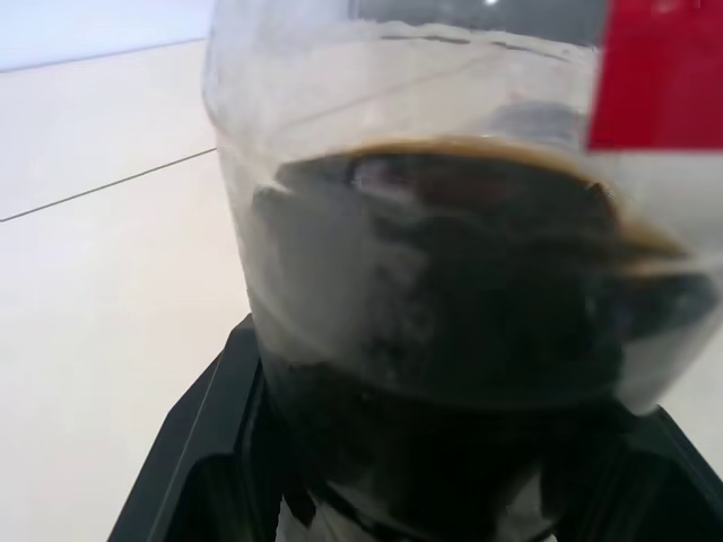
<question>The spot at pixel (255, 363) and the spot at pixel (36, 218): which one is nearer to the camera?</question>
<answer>spot at pixel (255, 363)</answer>
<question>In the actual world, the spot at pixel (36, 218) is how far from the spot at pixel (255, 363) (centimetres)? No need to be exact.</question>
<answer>22</answer>
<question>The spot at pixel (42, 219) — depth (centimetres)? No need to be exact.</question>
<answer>22</answer>
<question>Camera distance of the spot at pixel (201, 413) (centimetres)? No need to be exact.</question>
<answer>6</answer>
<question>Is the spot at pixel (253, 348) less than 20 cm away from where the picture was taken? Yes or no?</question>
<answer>Yes</answer>
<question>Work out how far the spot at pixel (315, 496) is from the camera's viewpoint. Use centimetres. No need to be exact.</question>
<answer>7</answer>
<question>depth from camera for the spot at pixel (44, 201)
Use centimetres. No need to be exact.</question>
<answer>24</answer>
